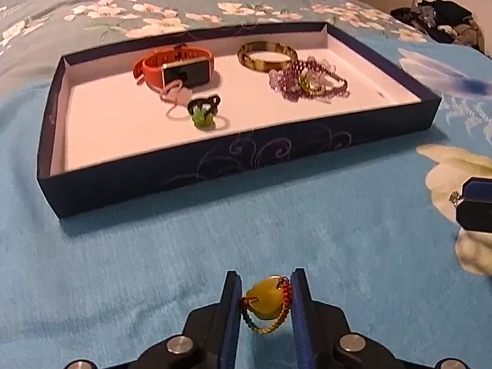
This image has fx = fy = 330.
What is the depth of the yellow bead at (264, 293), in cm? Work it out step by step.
Actual size ≈ 1.6 cm
Edge pixels: (264, 279), (264, 320)
Size in pixels = 320 - 279 = 41 px
Depth = focal length * actual size / size in pixels = 330 * 1.6 / 41 = 12.9 cm
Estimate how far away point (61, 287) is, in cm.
14.0
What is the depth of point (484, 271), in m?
0.166
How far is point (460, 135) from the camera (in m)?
0.267
